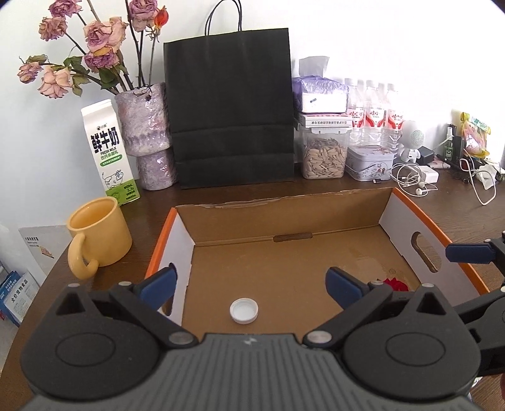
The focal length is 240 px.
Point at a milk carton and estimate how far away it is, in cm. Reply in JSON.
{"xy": [98, 116], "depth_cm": 37.8}
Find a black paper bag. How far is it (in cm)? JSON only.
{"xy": [230, 97], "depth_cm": 42.5}
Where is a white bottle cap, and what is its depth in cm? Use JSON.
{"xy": [242, 309], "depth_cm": 23.8}
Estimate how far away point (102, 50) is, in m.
0.271
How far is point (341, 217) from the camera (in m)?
0.334
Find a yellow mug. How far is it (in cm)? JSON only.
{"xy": [98, 230], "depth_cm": 28.4}
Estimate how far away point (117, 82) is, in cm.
38.0
